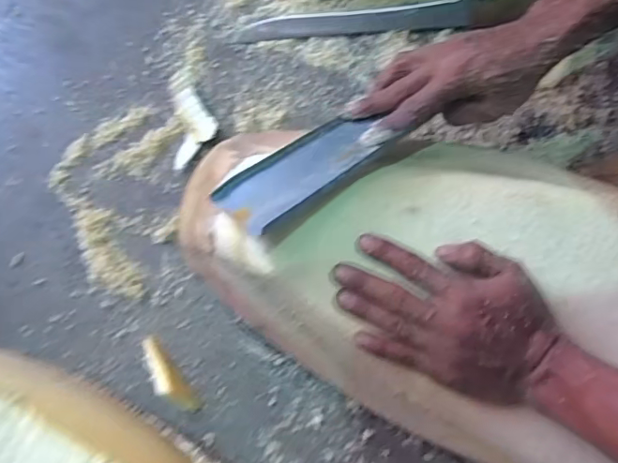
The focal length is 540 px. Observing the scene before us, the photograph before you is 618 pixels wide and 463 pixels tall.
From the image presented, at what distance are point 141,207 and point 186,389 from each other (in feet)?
0.647

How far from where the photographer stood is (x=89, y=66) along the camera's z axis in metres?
0.646

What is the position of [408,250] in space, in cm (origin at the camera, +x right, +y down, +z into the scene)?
(7.8, 1.4, 42.5)

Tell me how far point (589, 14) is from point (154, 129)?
1.475ft

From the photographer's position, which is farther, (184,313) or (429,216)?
(184,313)

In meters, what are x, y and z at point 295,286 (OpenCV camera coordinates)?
(-0.010, 0.043, 0.435)

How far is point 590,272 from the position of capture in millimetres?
432

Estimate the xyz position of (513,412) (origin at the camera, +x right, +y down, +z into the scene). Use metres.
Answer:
(0.161, 0.142, 0.434)

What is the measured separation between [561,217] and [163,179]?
1.320 feet

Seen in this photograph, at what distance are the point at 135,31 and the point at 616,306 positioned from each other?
59.3 centimetres

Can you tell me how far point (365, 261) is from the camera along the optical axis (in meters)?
0.432

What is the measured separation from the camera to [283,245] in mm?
431

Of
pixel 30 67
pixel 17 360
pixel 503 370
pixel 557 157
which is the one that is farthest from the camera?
pixel 30 67

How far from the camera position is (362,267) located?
0.432 m

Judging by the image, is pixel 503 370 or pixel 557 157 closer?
pixel 503 370

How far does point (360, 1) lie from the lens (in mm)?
643

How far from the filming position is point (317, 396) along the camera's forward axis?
537mm

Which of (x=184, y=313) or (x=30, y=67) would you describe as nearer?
(x=184, y=313)

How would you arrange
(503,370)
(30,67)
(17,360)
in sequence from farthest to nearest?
1. (30,67)
2. (17,360)
3. (503,370)

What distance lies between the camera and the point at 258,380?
21.42 inches

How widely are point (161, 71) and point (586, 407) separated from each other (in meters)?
0.548

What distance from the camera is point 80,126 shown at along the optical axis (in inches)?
24.48

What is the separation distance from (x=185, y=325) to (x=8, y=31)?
43.8 centimetres
